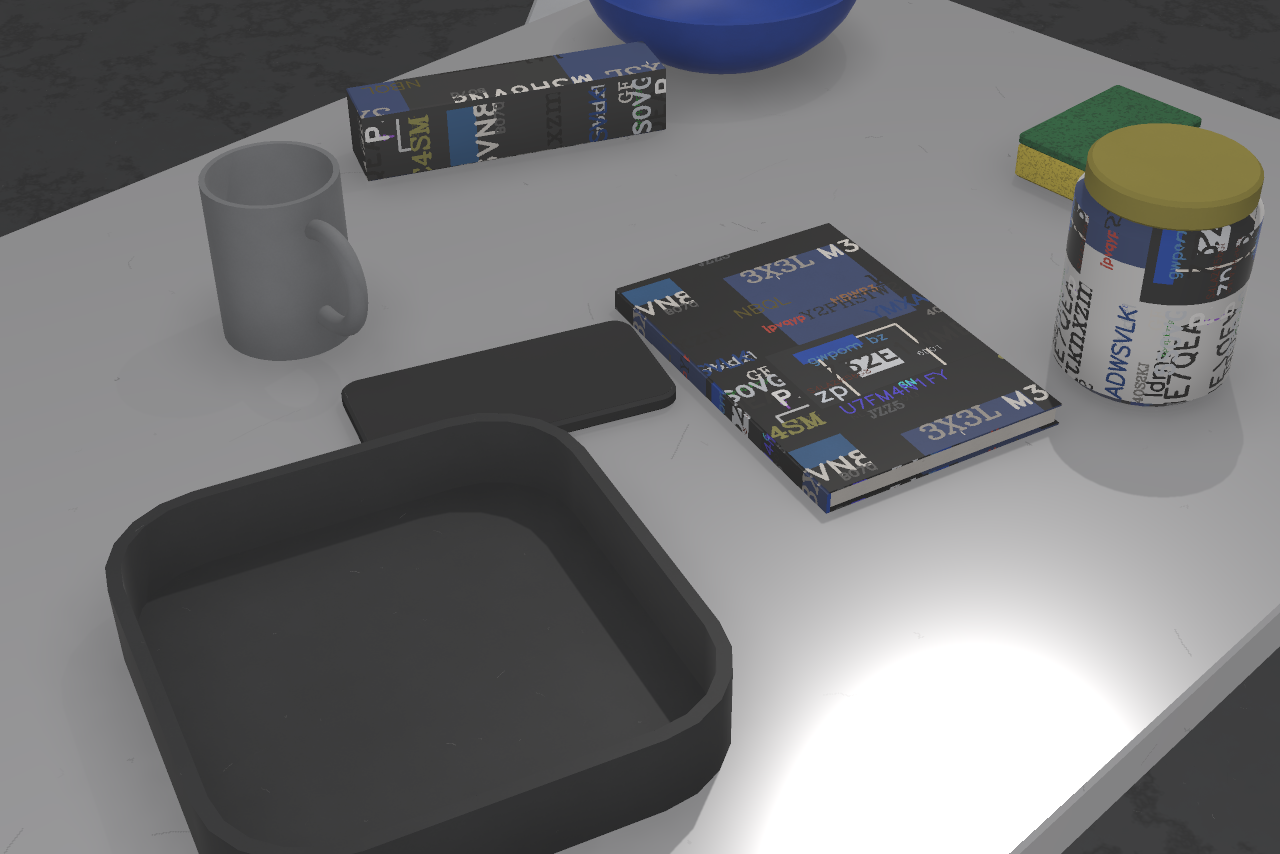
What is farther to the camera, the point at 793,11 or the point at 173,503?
the point at 793,11

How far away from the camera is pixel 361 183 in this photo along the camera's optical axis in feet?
3.51

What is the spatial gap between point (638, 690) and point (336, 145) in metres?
0.50

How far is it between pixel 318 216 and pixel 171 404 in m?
0.12

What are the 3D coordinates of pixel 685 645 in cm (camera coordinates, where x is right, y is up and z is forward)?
(1.8, -8.7, 73.9)

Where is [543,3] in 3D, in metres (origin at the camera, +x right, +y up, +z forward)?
(-0.115, 0.503, 2.201)

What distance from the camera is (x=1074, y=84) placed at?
1166mm

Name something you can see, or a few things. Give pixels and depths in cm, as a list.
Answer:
- book (834, 364): 89.9 cm
- tray (420, 650): 75.3 cm

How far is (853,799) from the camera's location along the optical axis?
69.1cm

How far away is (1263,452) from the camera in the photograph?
0.86 metres

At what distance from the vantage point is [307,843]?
0.67 meters

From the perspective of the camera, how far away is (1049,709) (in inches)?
28.66

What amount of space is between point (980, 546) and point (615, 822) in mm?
224

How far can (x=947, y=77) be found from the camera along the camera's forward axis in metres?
1.18

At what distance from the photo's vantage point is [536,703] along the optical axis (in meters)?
0.73

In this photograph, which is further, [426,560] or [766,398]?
[766,398]

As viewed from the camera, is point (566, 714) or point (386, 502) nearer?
point (566, 714)

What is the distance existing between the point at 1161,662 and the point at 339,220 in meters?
0.44
